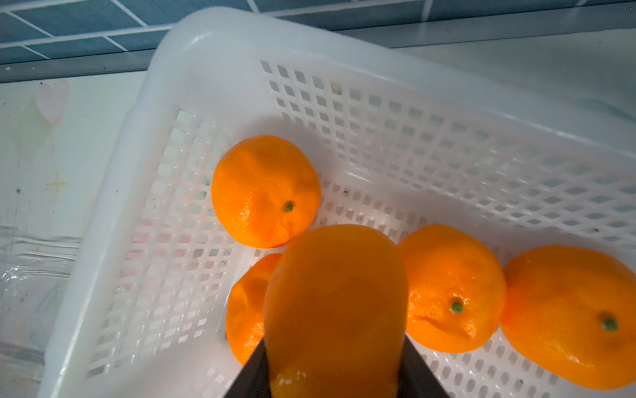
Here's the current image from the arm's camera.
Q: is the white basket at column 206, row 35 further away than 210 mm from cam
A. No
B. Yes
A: A
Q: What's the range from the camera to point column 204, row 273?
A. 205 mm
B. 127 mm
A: A
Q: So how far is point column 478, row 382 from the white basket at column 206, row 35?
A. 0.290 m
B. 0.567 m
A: A
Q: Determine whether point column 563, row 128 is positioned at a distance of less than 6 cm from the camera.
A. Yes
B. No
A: B
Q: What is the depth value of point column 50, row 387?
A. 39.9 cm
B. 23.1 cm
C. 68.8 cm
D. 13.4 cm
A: D
